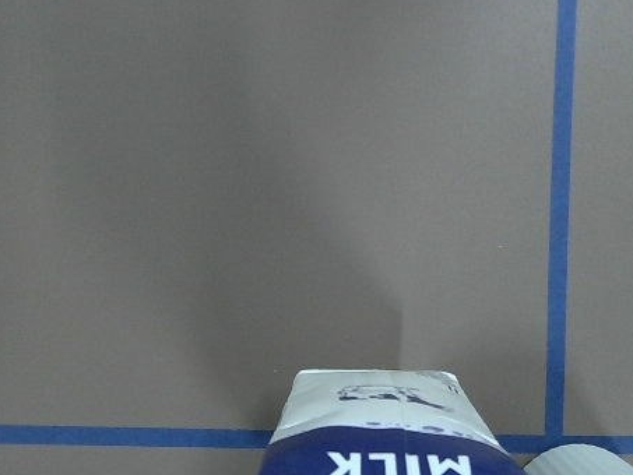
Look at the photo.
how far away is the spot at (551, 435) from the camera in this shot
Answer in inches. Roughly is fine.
13 inches from the camera.
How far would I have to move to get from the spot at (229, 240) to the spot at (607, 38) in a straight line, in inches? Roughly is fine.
About 9 inches, straight-line.
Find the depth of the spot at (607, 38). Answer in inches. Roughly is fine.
That's 13 inches.
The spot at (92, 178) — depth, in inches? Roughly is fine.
It's roughly 14 inches from the lens.
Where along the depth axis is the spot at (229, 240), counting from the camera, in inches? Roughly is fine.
Around 14 inches.
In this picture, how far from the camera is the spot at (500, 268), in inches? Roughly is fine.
Roughly 13 inches.
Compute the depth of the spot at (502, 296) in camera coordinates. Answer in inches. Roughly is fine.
The camera is 13 inches from the spot at (502, 296).
